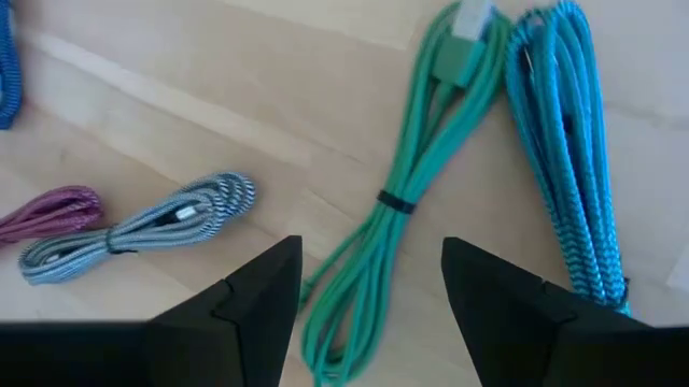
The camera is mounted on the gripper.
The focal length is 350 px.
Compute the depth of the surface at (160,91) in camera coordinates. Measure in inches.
It's roughly 7.4in from the lens.
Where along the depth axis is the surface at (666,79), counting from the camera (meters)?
The surface at (666,79) sits about 0.111m away.
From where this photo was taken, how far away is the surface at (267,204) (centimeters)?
The depth is 16.5cm.
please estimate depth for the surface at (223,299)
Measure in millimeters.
Close to 66mm.
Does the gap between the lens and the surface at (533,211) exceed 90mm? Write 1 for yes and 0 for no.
1
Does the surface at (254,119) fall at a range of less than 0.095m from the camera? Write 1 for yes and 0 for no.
0
